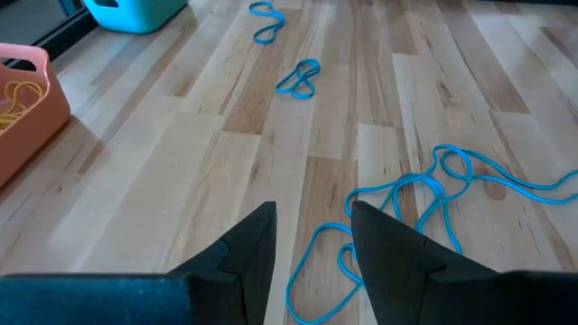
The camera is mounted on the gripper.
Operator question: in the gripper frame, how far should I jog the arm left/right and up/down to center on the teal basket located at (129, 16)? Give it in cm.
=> left by 21.5 and up by 10.7
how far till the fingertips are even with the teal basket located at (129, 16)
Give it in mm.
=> 311
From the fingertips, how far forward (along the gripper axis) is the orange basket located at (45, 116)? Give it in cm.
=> 14.7
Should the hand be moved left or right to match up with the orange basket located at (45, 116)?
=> left
